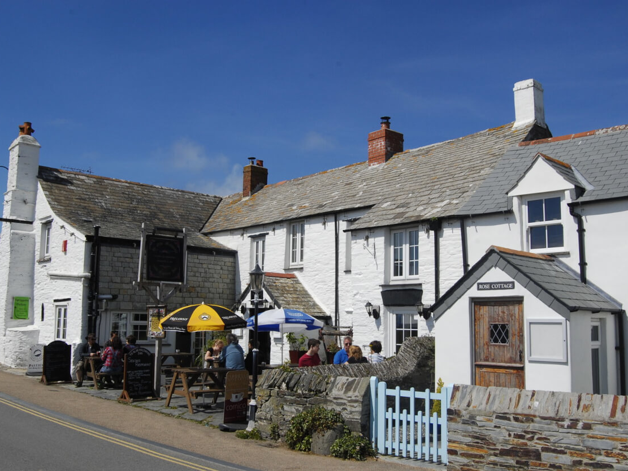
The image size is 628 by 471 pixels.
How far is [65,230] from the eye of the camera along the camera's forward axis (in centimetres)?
2169

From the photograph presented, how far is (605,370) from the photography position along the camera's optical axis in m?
12.6

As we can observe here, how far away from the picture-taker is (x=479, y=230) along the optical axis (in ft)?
52.1

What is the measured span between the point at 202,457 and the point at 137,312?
12.8m

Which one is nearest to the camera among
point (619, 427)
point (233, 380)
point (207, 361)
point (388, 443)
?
point (619, 427)

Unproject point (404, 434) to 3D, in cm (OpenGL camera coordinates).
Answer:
(144, -317, -969)

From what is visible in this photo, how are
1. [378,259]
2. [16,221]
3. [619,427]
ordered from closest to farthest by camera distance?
[619,427]
[378,259]
[16,221]

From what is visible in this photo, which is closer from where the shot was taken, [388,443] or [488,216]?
[388,443]

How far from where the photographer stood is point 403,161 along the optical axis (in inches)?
874

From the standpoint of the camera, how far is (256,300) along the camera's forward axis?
12.9m

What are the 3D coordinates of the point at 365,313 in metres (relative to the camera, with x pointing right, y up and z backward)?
(1.58, -2.40, -18.71)

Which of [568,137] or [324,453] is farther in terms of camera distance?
[568,137]

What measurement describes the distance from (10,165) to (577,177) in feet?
67.5

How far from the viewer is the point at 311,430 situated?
408 inches

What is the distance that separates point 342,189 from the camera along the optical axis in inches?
889

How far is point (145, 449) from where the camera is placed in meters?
9.97

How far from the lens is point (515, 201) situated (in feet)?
49.3

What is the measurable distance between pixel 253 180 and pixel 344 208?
29.2 ft

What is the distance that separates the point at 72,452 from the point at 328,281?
488 inches

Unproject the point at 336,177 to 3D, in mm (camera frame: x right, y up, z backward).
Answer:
(898, 2314, -24168)

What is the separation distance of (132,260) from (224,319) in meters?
8.01

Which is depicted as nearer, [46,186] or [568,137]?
[568,137]

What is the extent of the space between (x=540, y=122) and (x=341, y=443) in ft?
43.9
